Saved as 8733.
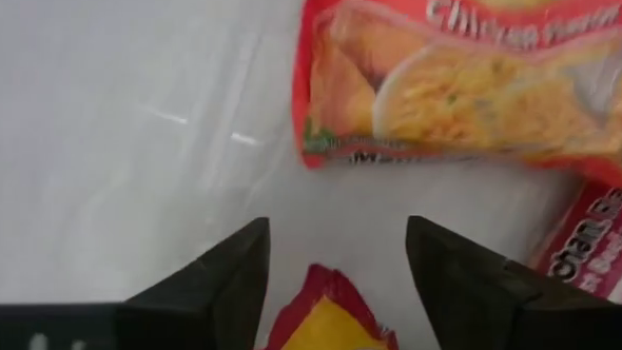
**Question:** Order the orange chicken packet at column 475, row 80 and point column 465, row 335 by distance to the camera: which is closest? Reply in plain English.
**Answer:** The nearer one is point column 465, row 335.

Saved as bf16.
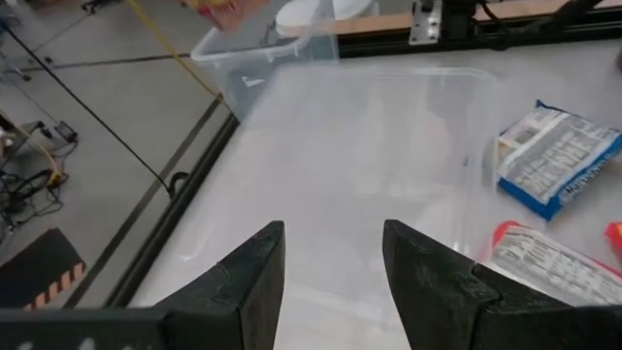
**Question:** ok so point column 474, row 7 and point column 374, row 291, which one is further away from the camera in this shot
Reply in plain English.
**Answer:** It would be point column 474, row 7.

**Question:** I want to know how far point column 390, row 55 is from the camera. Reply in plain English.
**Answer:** About 65.3 cm.

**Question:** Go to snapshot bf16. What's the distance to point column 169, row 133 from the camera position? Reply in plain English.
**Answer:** Point column 169, row 133 sits about 235.6 cm away.

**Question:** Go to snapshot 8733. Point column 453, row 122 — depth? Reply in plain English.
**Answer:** 11.7 cm from the camera.

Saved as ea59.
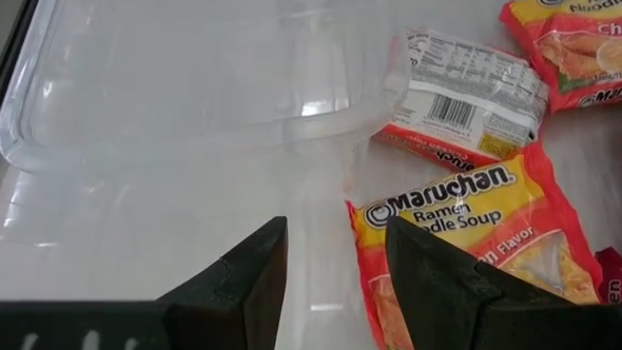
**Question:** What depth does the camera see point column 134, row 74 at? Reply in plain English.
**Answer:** It's about 35.9 cm away.

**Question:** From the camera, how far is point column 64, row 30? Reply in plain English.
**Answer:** 40.3 cm.

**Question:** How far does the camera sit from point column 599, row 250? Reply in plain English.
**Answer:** 22.6 cm from the camera.

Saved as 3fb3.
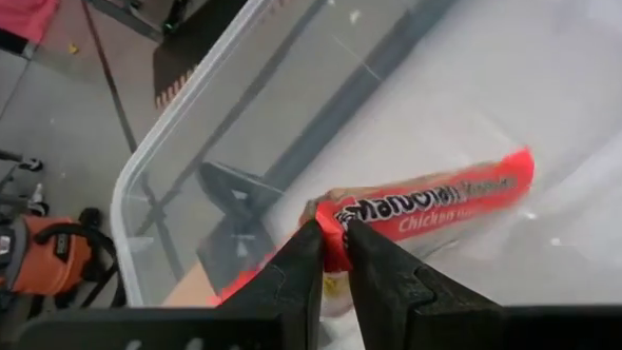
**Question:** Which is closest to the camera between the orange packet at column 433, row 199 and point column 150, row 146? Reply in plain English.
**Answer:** Pretty sure it's the orange packet at column 433, row 199.

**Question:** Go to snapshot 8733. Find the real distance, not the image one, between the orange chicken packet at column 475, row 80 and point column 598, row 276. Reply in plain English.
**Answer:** Close to 8.8 cm.

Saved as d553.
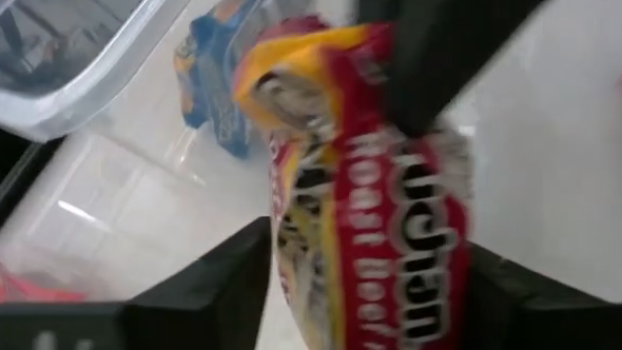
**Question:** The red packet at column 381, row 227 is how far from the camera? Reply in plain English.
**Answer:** I'd say 6.3 cm.

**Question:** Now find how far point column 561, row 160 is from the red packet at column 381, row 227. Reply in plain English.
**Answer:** Roughly 17.3 cm.

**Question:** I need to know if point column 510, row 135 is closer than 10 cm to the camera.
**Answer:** No.

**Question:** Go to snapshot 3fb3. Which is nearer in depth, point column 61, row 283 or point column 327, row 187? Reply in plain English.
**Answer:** Point column 327, row 187 sits closer.

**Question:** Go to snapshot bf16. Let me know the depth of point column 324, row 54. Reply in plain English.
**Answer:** Roughly 58.2 cm.

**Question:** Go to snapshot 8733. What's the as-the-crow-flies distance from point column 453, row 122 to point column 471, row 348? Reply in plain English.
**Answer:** Looks like 7.3 cm.

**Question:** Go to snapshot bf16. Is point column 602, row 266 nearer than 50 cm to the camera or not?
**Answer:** Yes.

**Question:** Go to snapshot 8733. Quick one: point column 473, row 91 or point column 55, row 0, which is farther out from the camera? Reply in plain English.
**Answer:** Point column 55, row 0 is further.

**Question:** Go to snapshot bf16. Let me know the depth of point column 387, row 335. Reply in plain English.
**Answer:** Approximately 32.1 cm.

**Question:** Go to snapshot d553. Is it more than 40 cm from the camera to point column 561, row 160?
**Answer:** No.

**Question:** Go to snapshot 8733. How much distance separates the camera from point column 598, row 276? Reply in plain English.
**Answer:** Point column 598, row 276 sits about 12.7 cm away.

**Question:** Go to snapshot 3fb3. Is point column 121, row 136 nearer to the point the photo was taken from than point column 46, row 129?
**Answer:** Yes.

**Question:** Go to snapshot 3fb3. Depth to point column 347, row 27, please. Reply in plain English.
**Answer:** Roughly 26.0 cm.

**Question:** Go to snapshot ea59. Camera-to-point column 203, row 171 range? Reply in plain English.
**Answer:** The camera is 30.1 cm from point column 203, row 171.

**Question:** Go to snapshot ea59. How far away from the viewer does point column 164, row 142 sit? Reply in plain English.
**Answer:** I'd estimate 32.0 cm.

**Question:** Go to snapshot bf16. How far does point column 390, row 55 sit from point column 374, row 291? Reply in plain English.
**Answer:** My estimate is 46.9 cm.

